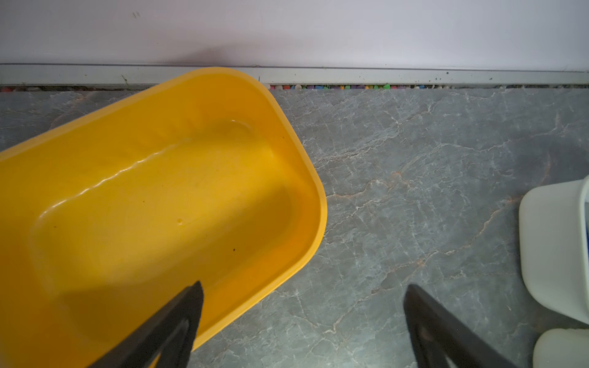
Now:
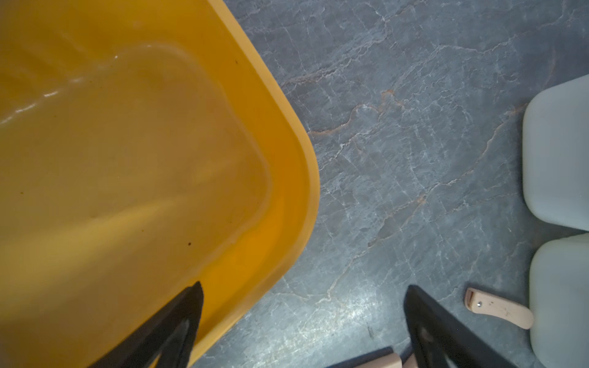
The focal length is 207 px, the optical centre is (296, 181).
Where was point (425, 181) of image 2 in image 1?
[425, 247]
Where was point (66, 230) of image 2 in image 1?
[169, 235]
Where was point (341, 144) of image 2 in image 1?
[357, 207]
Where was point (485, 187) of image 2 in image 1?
[482, 262]
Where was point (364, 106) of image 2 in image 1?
[377, 181]
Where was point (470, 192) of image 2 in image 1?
[467, 264]
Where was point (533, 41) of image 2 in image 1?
[526, 146]
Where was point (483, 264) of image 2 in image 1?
[481, 336]
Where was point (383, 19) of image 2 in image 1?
[396, 122]
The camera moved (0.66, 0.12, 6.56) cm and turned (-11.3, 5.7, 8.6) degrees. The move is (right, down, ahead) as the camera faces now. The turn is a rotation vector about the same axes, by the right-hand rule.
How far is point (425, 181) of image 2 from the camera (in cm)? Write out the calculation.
Match in image 1: (425, 247)
Lens distortion: small
Without the rotation = (425, 247) rotated by (11.3, -5.7, -8.6) degrees = (399, 185)
Disparity in x = 399 − 425 = -26 px
Pixels from centre = 399 − 296 = 103 px
Depth = (focal length × move right − pixels from centre × move ahead) / disparity = (207 × 0.66 − 103 × 6.56) / (-26) = (136.62 − 675.68) / (-26) = -539.06 / (-26) = 20.7 cm
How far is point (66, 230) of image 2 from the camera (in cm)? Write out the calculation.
Match in image 1: (169, 235)
Lens distortion: small
Without the rotation = (169, 235) rotated by (11.3, -5.7, -8.6) degrees = (152, 215)
Disparity in x = 152 − 66 = 86 px
Pixels from centre = 152 − 296 = -144 px
Depth = (focal length × move right − pixels from centre × move ahead) / disparity = (207 × 0.66 − (-144) × 6.56) / 86 = (136.62 − (-944.64)) / 86 = 1081.26 / 86 = 12.6 cm
